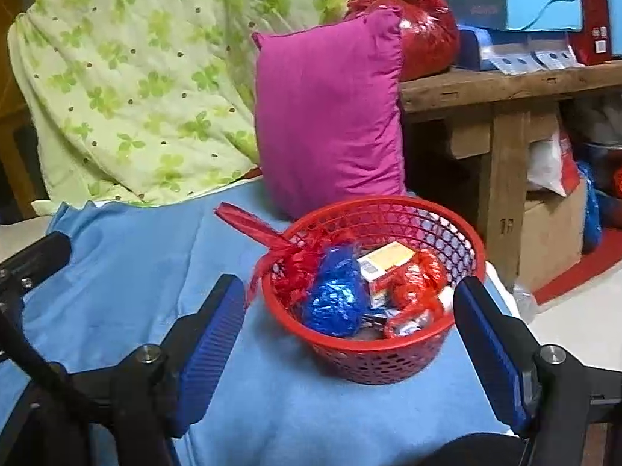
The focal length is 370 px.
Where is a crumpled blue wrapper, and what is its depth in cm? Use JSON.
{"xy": [336, 291], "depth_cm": 36.5}
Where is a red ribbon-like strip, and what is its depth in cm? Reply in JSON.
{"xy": [250, 222], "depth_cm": 41.8}
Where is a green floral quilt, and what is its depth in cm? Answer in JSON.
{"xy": [171, 26], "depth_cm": 108.8}
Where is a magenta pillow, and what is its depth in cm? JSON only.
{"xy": [331, 111], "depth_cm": 52.8}
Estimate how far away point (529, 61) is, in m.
0.62
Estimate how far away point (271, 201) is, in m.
0.87
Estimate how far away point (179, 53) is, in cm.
112.0
